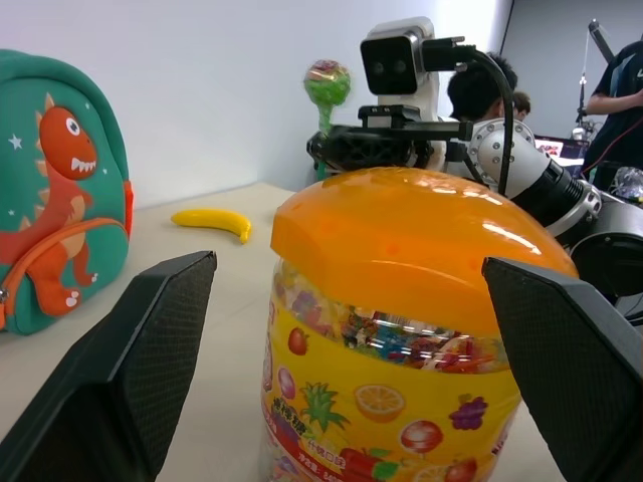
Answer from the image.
Depth reading at the spot at pixel column 286, row 435? (Unit: centimetres)
=> 17.9
Guess how far the spot at pixel column 370, row 210 is from the lens. (Unit: centimetres)
=> 15.6
In this picture, how far from the camera is the spot at pixel column 460, row 442? (Unit: centimetres)
=> 15.2
Work out how far the spot at pixel column 380, row 384 is from the camera's viewpoint. (Unit: centimetres)
=> 14.5
Tell me the distance from the camera to the spot at pixel column 24, row 179. (Unit: centimetres)
=> 32.9
From this vantage point, how far off is the spot at pixel column 25, row 62? (Unit: centimetres)
=> 32.8
Along the viewing direction, how far away is the spot at pixel column 373, row 244? (Unit: centimetres)
=> 13.9
